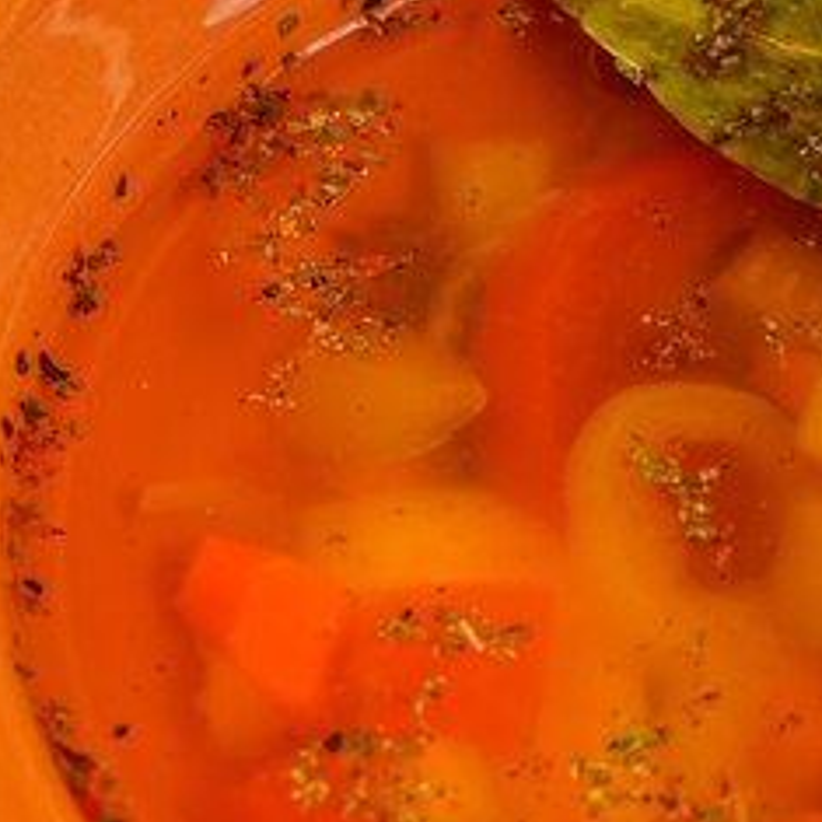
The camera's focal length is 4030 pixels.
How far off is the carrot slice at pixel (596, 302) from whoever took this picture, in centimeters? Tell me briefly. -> It's about 30.5 centimetres away.
